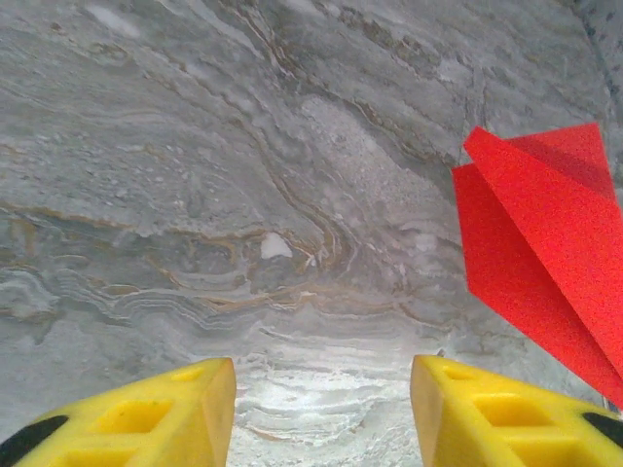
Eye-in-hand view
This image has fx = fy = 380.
**Range to pixel (451, 365)?**
8.3cm

**how far away is pixel (529, 20) from the camera in this shot**
51.8cm

**Quick one: pixel (518, 64) or pixel (253, 391), which is farther out from the camera?**
pixel (518, 64)

**How far is pixel (518, 64) away from pixel (562, 101)?**
8.4cm

**What depth does the camera see pixel (562, 101) at?**
49.6cm

